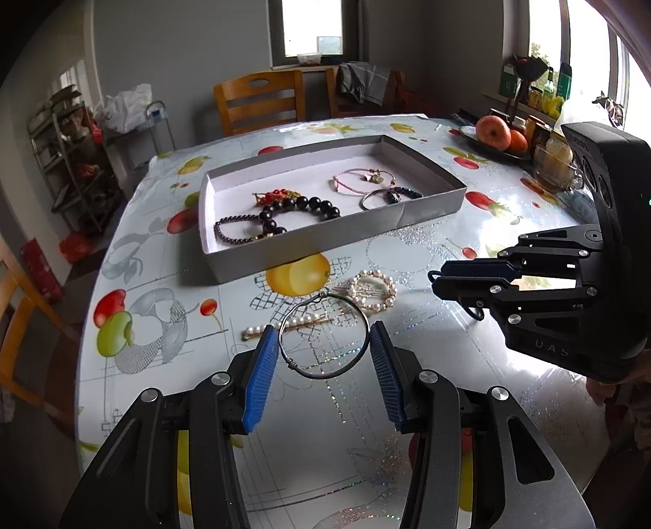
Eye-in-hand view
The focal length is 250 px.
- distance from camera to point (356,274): 218 millimeters
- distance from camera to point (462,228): 260 millimeters
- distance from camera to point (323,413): 139 millimeters
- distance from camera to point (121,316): 187 millimeters
